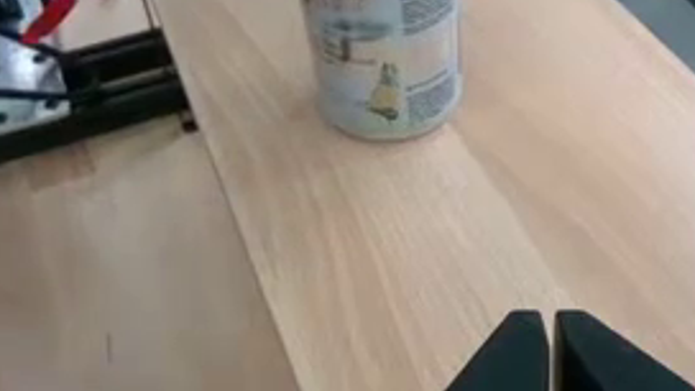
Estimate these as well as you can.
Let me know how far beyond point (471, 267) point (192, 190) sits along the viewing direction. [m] ~0.253 m
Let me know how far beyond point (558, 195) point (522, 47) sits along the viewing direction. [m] ~0.063 m
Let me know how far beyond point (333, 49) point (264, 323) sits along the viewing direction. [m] ~0.151 m
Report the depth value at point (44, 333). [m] ~0.460 m
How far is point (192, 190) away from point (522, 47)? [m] ~0.247 m
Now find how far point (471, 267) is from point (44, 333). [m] ~0.275 m
